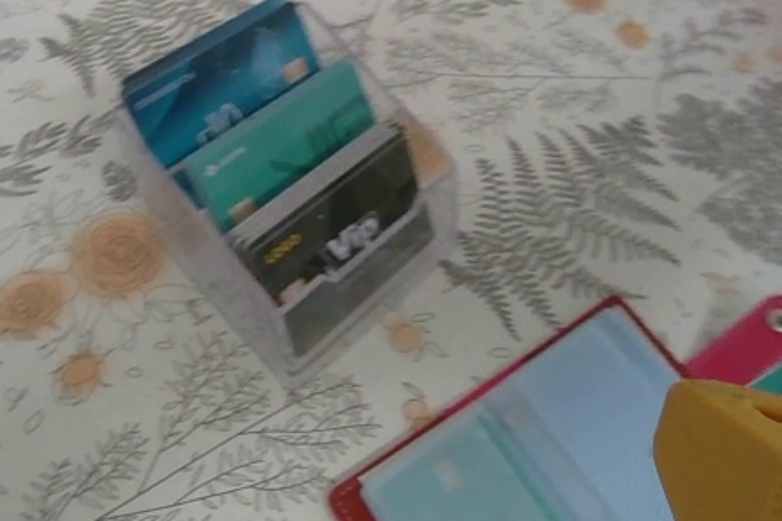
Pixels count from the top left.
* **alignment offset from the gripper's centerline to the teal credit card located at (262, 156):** Left: 2 cm and down: 5 cm
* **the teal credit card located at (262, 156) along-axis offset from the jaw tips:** 18 cm
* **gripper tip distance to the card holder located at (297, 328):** 18 cm
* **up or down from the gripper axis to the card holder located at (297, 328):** Down
